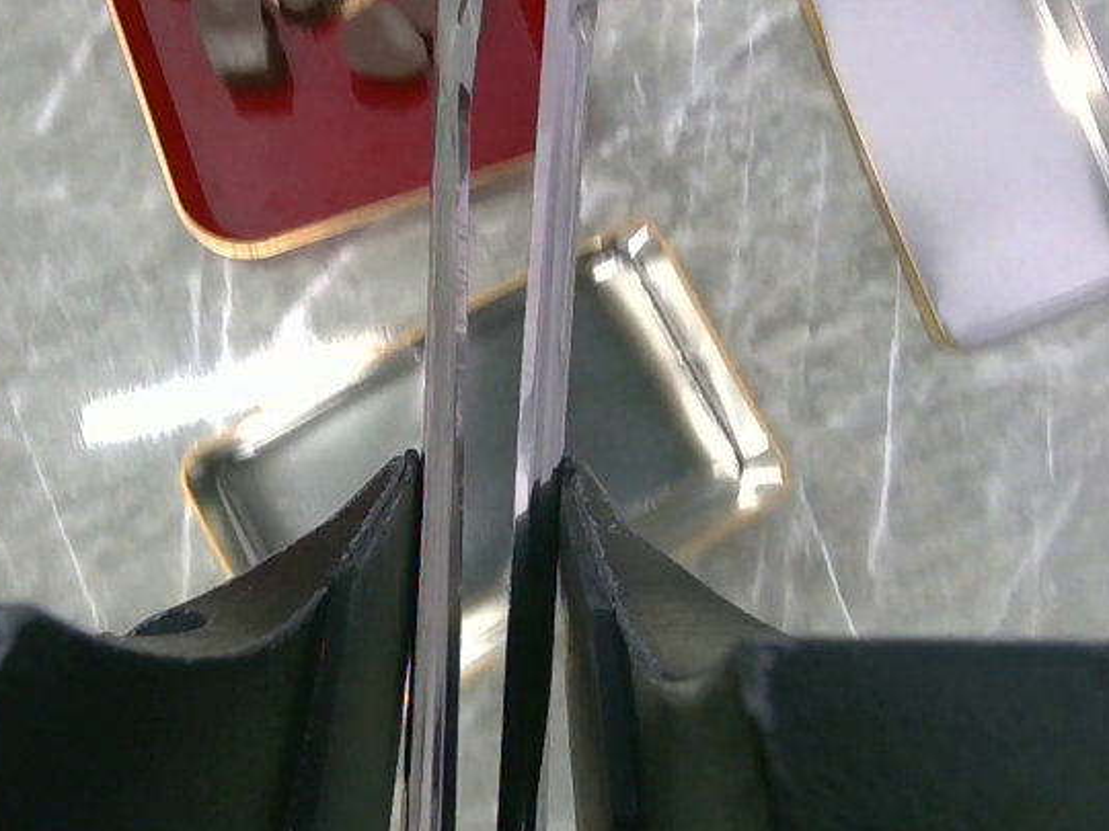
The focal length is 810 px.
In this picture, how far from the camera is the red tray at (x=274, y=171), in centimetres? Maybe 32.8 cm.
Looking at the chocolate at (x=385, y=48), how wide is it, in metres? I'd estimate 0.029 m.
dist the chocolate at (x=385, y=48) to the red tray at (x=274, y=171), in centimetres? 6.7 cm or so.
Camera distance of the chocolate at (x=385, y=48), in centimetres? Roughly 31.6 cm from the viewpoint.
